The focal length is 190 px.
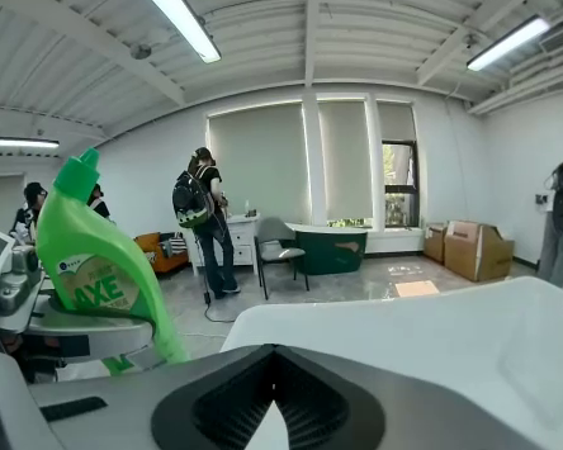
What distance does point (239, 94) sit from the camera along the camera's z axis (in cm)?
278.5

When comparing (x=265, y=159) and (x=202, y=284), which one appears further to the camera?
(x=265, y=159)

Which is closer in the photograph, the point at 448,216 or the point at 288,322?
the point at 288,322

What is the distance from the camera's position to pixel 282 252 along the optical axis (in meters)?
1.817

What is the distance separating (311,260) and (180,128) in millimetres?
3008

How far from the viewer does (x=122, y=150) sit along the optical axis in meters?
3.039

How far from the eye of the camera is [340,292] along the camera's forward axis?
1836 mm

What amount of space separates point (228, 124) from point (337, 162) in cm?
184.8

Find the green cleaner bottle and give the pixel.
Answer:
(99, 274)

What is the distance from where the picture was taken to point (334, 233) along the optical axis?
2.177 metres

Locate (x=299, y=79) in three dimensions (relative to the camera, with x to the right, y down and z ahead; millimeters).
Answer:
(272, -2086, 2449)

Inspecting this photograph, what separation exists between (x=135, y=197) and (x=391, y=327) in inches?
163.37

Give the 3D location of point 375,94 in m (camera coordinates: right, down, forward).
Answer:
(1.455, -2.063, 2.594)

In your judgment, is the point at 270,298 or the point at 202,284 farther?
the point at 202,284

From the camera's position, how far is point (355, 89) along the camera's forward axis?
2.621 m

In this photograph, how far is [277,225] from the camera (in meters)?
2.139

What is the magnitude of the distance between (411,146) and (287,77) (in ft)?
7.292

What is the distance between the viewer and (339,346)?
468mm
